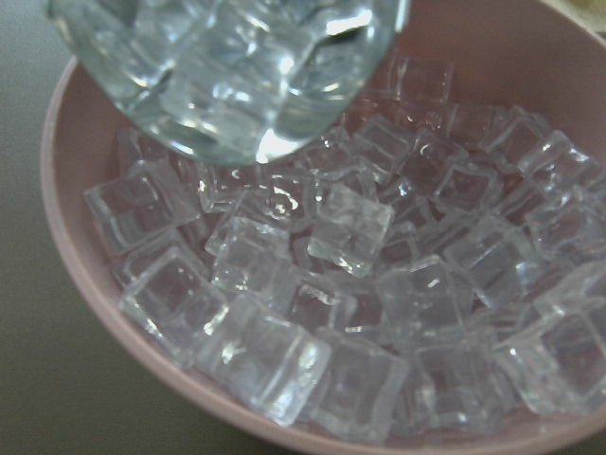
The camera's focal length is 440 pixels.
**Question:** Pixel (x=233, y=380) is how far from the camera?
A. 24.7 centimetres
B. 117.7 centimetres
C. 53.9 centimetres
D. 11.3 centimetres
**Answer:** D

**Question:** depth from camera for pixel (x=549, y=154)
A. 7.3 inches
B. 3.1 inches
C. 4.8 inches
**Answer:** A

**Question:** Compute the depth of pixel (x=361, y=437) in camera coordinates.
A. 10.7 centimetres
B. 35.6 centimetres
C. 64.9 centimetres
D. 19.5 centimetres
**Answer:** A

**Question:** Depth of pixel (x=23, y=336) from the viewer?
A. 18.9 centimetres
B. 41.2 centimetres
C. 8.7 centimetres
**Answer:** A

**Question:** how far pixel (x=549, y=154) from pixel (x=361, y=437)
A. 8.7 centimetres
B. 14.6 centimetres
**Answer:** B

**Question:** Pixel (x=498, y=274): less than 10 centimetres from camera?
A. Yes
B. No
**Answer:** B

